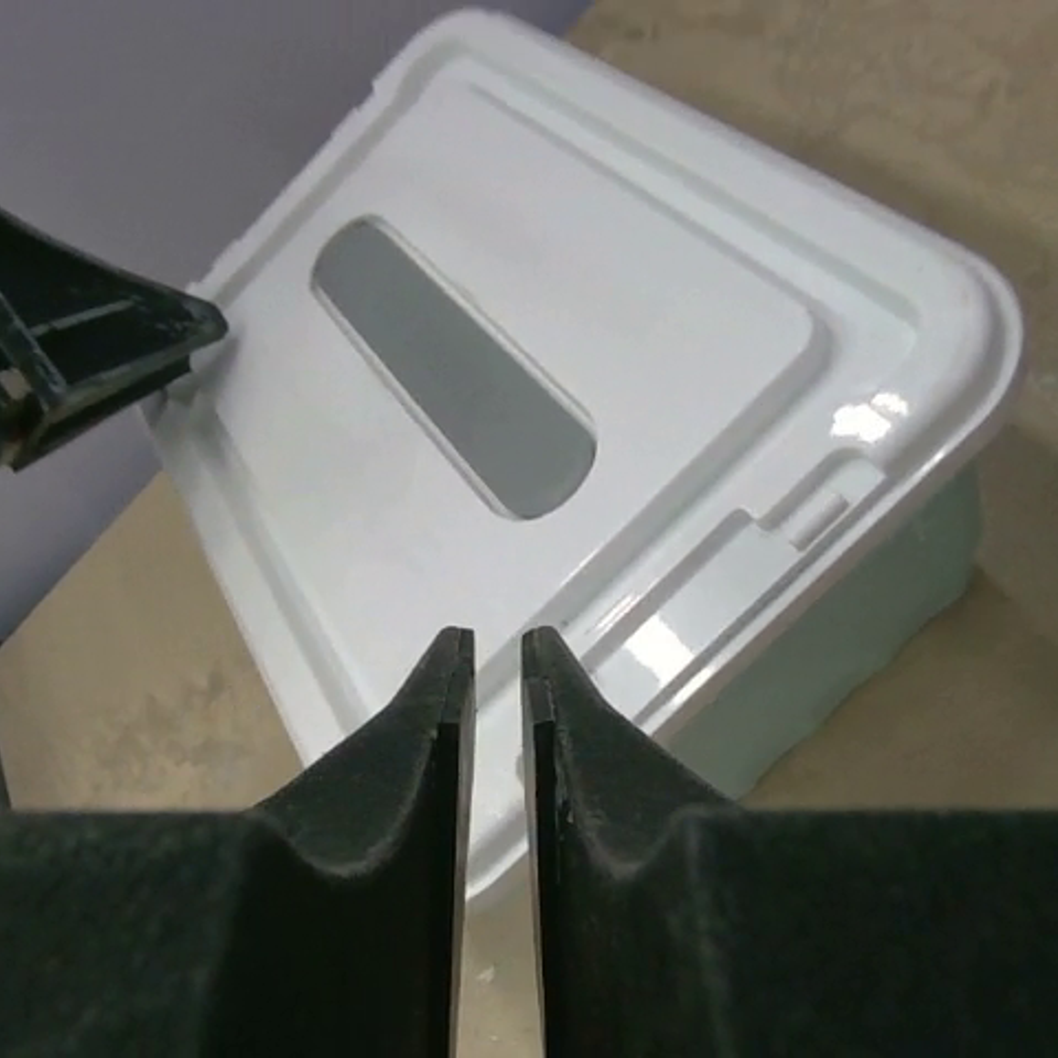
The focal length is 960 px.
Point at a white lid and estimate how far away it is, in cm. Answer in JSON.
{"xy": [752, 364], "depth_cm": 23.0}
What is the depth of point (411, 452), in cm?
27.9
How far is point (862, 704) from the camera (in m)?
0.341
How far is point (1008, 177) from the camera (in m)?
0.392
